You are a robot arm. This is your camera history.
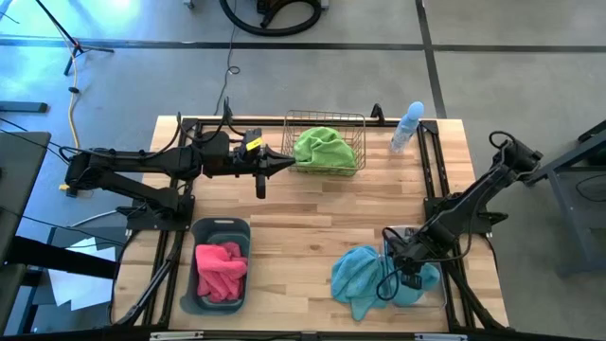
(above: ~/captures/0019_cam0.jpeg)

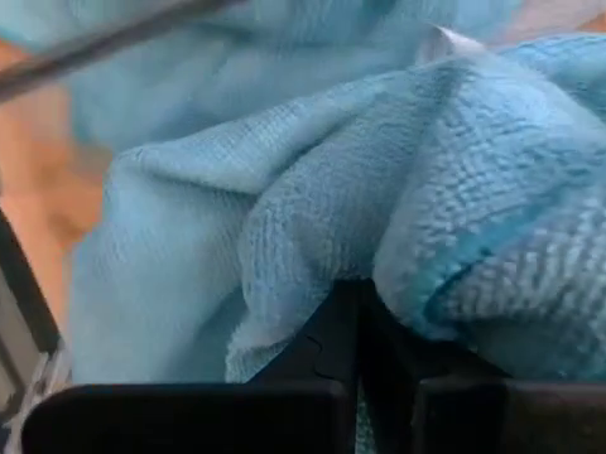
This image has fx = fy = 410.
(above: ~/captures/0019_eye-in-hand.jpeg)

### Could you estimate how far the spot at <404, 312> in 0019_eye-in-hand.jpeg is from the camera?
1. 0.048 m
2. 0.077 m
2.

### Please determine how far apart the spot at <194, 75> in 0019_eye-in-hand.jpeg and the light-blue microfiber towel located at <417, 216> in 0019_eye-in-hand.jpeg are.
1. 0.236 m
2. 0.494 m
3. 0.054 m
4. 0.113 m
4.

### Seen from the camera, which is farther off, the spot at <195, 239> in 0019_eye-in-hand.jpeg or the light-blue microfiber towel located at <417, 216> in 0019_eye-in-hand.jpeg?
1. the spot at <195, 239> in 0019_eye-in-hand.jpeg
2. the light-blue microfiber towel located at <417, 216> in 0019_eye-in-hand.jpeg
1.

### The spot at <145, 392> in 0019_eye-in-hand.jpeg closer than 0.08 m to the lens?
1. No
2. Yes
2.

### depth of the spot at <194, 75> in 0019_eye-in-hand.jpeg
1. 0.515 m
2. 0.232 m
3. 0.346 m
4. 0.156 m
4.

